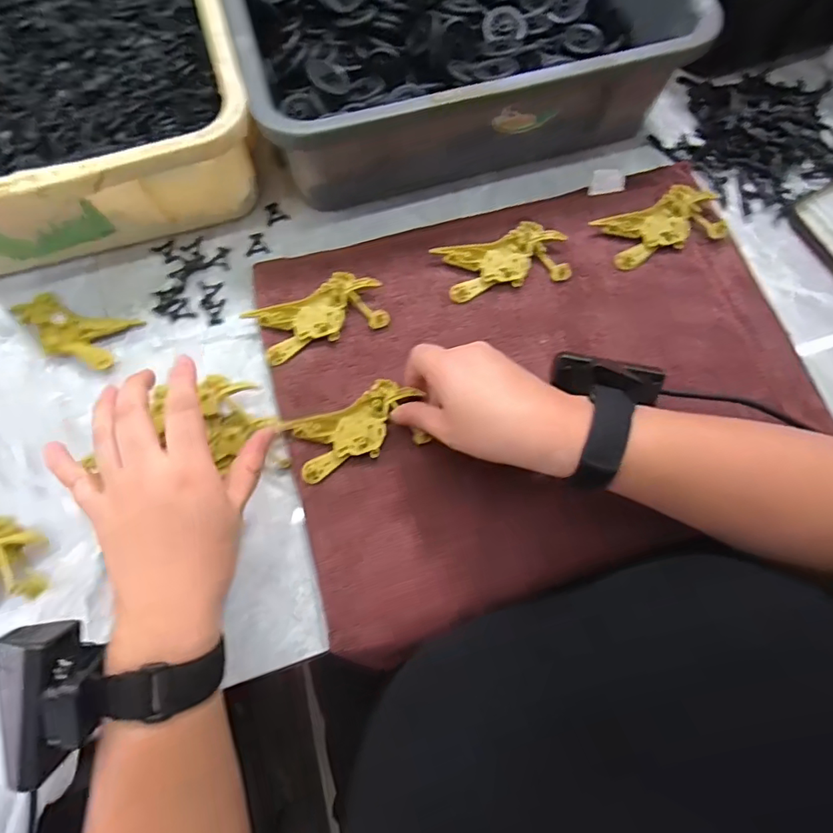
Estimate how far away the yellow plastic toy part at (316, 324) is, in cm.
40.1
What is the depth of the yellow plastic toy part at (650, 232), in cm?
42.6
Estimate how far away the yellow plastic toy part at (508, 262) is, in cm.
41.5
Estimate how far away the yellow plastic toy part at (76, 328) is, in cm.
39.6
